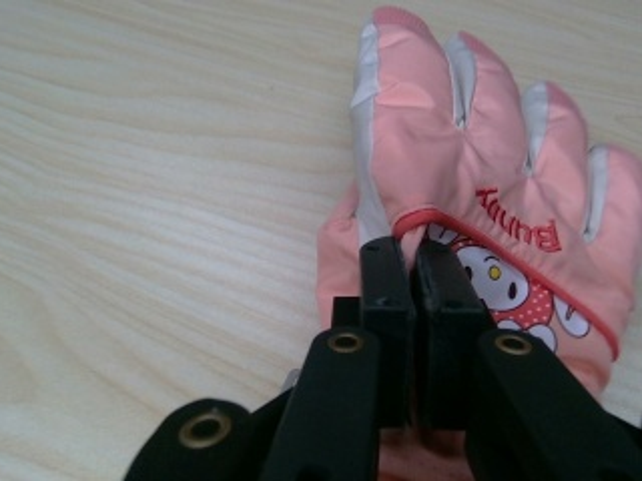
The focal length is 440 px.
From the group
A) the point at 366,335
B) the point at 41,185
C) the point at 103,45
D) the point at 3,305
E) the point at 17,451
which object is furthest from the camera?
the point at 103,45

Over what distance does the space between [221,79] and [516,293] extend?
169 millimetres

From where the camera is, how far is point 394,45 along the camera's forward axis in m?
0.151

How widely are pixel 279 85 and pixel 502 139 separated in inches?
4.38

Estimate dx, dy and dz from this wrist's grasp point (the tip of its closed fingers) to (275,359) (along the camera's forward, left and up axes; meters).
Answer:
(0.036, 0.034, -0.033)

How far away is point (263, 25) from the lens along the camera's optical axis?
23.0 centimetres

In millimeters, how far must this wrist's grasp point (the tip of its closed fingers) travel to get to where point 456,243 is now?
21

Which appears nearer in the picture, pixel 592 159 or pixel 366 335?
pixel 366 335

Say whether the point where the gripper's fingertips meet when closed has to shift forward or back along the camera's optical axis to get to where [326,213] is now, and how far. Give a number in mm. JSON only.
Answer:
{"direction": "forward", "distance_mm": 62}

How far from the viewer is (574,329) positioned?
0.346 feet

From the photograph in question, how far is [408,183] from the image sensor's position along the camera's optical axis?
114mm

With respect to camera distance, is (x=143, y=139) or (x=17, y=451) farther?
(x=143, y=139)

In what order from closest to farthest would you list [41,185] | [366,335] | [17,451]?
1. [366,335]
2. [17,451]
3. [41,185]

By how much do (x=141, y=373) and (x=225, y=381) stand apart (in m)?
0.029

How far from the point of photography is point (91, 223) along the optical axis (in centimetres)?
18.1

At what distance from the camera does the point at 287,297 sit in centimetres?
15.8

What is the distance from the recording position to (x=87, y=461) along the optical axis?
0.139 meters

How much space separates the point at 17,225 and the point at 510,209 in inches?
7.32

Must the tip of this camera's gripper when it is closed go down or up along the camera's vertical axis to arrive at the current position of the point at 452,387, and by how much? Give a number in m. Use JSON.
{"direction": "down", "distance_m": 0.019}

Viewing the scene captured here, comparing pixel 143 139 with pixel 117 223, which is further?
pixel 143 139

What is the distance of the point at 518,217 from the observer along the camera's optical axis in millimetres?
128

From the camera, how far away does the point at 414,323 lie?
75mm

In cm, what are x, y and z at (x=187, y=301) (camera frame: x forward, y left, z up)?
(16.1, 4.7, -2.2)

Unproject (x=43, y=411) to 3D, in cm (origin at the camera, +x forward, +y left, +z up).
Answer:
(14.7, 8.8, -5.5)

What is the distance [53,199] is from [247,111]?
8.8 centimetres

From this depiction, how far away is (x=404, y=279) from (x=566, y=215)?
81mm

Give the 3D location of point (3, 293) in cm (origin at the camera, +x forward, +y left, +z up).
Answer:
(16.9, 11.5, -1.9)
